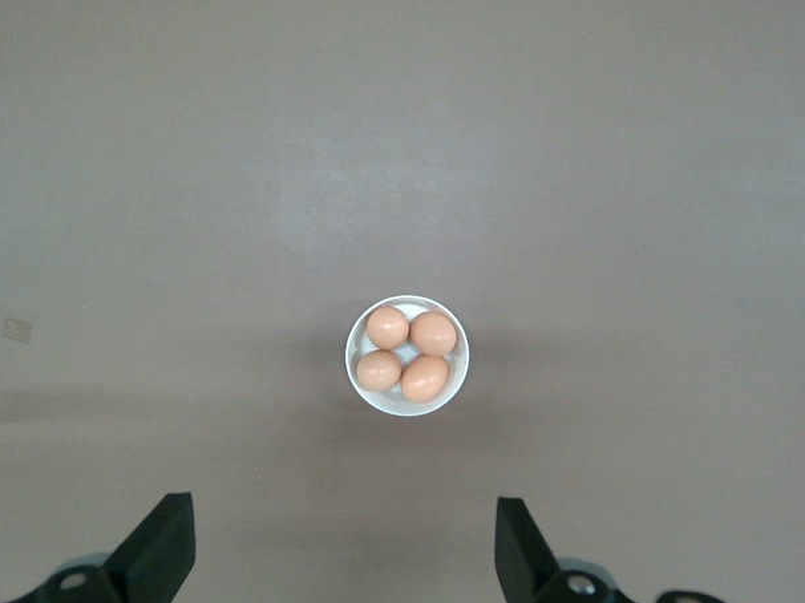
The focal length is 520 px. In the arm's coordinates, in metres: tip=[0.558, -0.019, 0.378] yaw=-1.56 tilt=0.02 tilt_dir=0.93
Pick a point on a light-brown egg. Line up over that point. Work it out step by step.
Light-brown egg: at (377, 368)
Where the gripper would land: (374, 346)
Gap right in the image ≈ 0.004 m
Gap up in the image ≈ -0.020 m
Image right, in the arm's axes = (cos(yaw), sin(yaw)) = (cos(-1.56), sin(-1.56)) = (0.011, -1.000)
Image up, in the arm's axes = (-sin(yaw), cos(yaw)) = (1.000, 0.011)
Move = gap right × image right + gap up × image up = 0.004 × (0.011, -1.000) + (-0.020) × (1.000, 0.011) = (-0.020, -0.004) m
Goal = tip + move = (0.558, -0.019) + (-0.020, -0.004) = (0.538, -0.023) m
Distance to move = √((-0.020)² + (-0.004)²) = 0.02040 m
Lined up to begin with (within 0.02 m)? 0.02040 ≥ 0.02, so no
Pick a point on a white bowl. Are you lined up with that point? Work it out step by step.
White bowl: at (389, 401)
Where the gripper would land: (374, 346)
Gap right in the image ≈ 0.014 m
Gap up in the image ≈ -0.056 m
Image right, in the arm's axes = (cos(yaw), sin(yaw)) = (cos(-1.56), sin(-1.56)) = (0.011, -1.000)
Image up, in the arm's axes = (-sin(yaw), cos(yaw)) = (1.000, 0.011)
Move = gap right × image right + gap up × image up = 0.014 × (0.011, -1.000) + (-0.056) × (1.000, 0.011) = (-0.056, -0.015) m
Goal = tip + move = (0.558, -0.019) + (-0.056, -0.015) = (0.502, -0.034) m
Distance to move = √((-0.056)² + (-0.015)²) = 0.058 m
Lined up (within 0.02 m)? 0.058 ≥ 0.02, so no
